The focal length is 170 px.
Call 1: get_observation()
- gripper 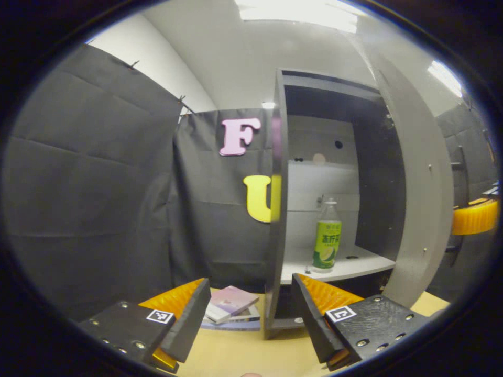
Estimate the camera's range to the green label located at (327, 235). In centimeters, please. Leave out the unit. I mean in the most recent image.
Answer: 36.8
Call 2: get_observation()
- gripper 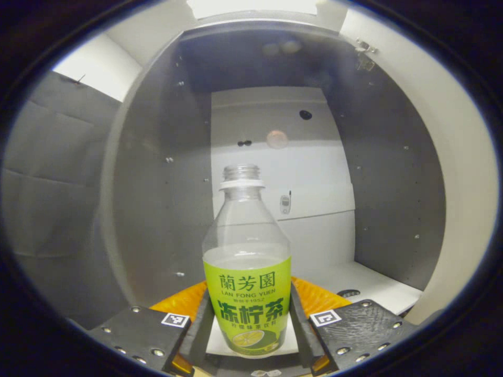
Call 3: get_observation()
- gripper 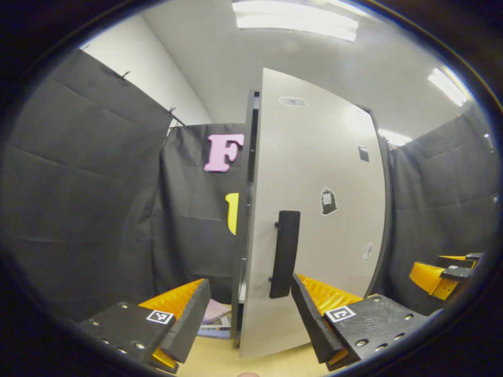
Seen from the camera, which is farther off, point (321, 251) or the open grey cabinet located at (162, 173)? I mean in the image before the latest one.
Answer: point (321, 251)
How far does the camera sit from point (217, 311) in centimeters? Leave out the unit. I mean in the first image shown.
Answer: 45.1
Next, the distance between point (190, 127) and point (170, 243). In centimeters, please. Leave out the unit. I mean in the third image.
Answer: 101.3
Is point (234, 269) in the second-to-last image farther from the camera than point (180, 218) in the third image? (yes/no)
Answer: no
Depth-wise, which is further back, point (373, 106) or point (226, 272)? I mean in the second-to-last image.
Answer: point (373, 106)
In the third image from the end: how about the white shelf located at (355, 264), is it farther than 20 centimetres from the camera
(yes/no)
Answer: yes
